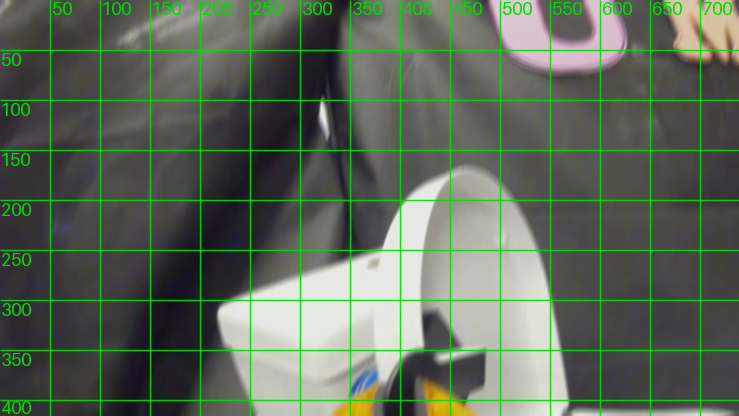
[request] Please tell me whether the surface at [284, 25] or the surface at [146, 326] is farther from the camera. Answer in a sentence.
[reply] It's the surface at [284, 25].
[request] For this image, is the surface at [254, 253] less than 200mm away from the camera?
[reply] no
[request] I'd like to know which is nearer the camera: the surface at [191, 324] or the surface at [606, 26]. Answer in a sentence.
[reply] The surface at [191, 324] sits closer.
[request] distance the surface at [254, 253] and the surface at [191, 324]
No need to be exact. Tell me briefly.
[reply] Somewhere around 148mm.
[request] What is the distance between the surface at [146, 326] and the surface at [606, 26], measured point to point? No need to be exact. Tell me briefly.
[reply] 921mm
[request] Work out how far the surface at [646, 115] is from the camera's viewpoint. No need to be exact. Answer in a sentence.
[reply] The depth is 490mm.
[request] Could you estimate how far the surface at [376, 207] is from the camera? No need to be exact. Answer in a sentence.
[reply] I'd say 655mm.
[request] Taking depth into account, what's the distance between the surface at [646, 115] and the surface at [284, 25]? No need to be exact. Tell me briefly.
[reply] Straight line: 679mm.
